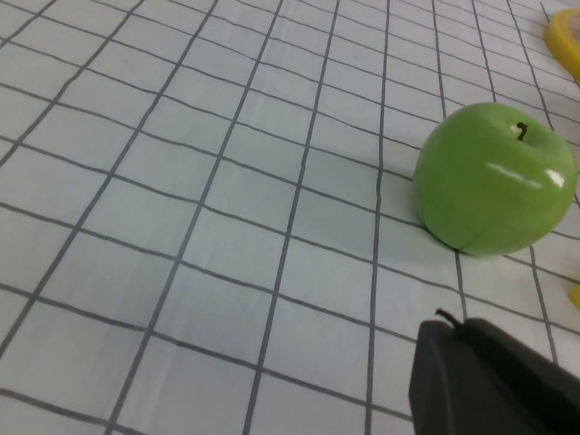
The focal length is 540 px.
How far is the apple from where the picture was taken?
=> The camera is 10.3 inches from the apple.
Width of the apple please.
=> Roughly 3.0 inches.
